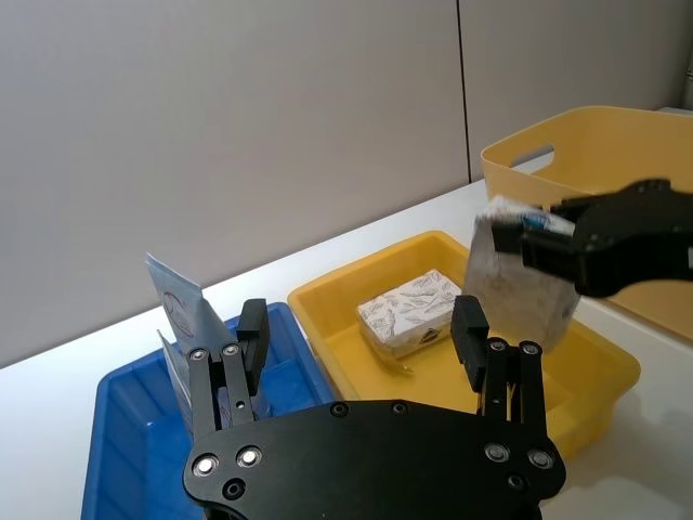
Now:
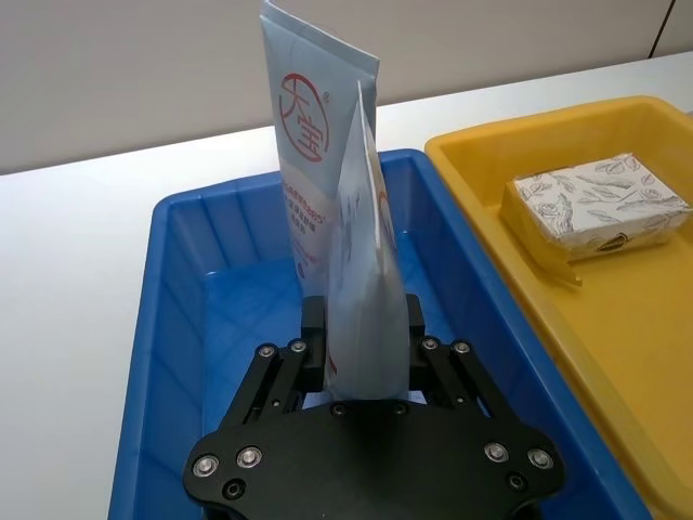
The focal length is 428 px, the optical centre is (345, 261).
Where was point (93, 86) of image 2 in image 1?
[49, 297]
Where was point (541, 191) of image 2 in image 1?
[376, 310]
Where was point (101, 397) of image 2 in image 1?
out of view
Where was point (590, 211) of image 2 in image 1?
[407, 318]
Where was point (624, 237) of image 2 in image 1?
[433, 331]
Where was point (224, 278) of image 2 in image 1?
[161, 426]
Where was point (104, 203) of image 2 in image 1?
[63, 385]
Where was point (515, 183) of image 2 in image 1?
[359, 308]
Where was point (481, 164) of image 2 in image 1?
[331, 300]
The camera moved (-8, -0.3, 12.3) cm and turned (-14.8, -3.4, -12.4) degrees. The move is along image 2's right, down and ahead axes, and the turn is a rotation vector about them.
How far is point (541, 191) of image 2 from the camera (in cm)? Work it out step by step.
Match in image 1: (376, 310)
Lens distortion: small
Without the rotation = (376, 310) rotated by (14.8, 3.4, 12.4) degrees = (402, 208)
Disparity in x = 402 - 541 = -139 px
Pixels from centre = 402 - 345 = 57 px
Depth = (focal length * move right - pixels from centre * move ahead) / disparity = (428 * (-8) - 57 * 12.3) / (-139) = (-3424 - 701.1) / (-139) = -4125.1 / (-139) = 29.7 cm
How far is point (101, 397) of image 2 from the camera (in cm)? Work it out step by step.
Match in image 1: out of view, so can't triangulate
Estimated depth ≈ 25.0 cm
